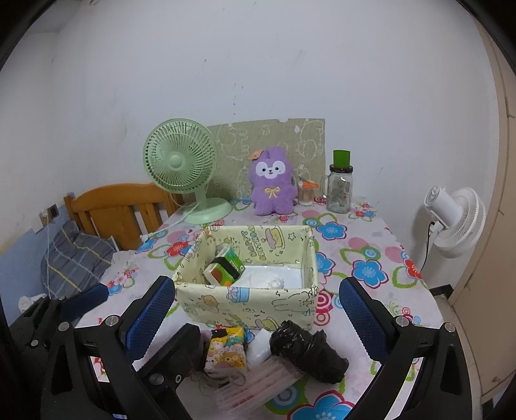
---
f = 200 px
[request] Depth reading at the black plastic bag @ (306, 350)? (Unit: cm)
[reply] About 19.4 centimetres
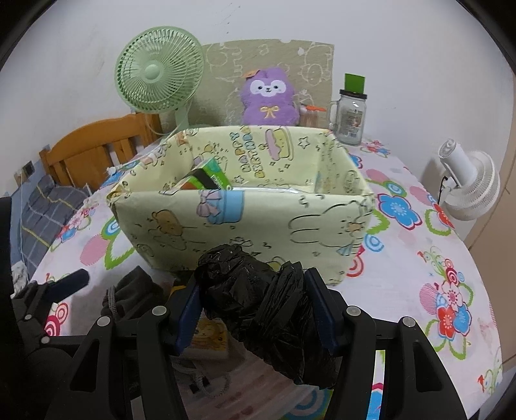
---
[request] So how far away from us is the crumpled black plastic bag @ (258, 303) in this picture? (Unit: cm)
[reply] About 9.3 centimetres
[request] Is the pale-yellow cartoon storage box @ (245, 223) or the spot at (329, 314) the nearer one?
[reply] The spot at (329, 314)
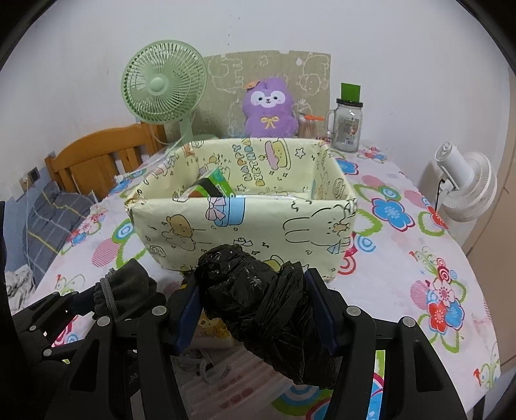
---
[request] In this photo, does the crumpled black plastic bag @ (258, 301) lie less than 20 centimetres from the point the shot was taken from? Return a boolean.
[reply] True
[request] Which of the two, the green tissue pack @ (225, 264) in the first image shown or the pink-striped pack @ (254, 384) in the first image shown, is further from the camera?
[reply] The green tissue pack
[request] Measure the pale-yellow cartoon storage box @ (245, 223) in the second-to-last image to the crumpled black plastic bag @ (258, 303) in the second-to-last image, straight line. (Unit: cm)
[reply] About 4.8 centimetres
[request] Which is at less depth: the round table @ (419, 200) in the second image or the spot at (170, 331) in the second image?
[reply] The spot at (170, 331) in the second image
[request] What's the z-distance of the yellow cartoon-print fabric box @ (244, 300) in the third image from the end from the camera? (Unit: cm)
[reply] About 22.4 centimetres
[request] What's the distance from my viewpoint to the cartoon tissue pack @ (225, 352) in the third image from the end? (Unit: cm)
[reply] About 20.9 centimetres
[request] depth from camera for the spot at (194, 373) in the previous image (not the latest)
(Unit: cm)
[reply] About 11.2 centimetres
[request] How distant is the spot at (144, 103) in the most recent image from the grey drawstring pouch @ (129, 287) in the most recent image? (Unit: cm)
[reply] About 42.1 centimetres
